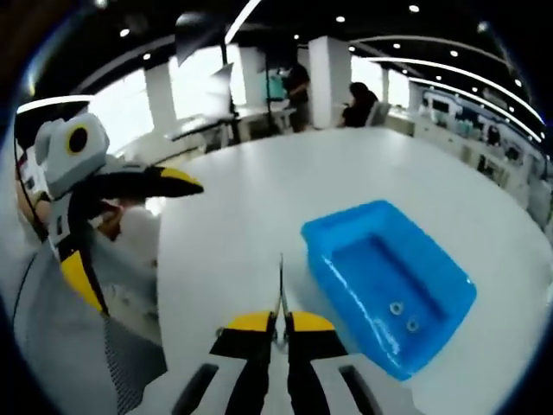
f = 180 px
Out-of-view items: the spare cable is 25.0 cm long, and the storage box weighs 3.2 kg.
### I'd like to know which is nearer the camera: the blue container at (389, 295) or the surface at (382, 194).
That's the blue container at (389, 295).

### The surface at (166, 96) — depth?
The camera is 2.57 metres from the surface at (166, 96).

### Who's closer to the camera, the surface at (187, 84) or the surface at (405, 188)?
The nearer one is the surface at (405, 188).

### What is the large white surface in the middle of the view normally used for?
It is a table, used for placing things on and working at.

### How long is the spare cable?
25.0 cm

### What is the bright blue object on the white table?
It is a rectangular plastic tray with raised sides.

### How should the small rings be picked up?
Pinch them gently with the fingertips.

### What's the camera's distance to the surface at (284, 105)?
Around 1.94 metres.

